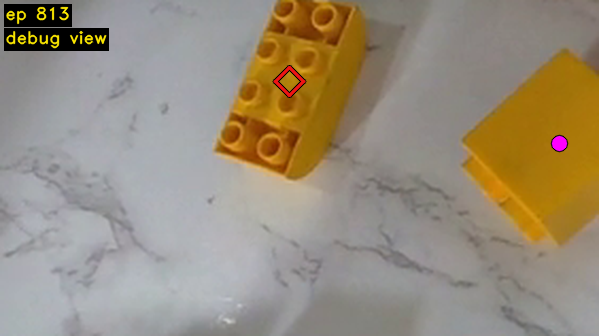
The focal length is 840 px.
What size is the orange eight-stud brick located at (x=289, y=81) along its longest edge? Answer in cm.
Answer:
It's about 6.1 centimetres long.
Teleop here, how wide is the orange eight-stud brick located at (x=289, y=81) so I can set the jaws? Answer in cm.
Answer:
It's about 3.6 centimetres across.
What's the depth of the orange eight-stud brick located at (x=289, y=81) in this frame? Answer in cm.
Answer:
The depth is 28.4 centimetres.
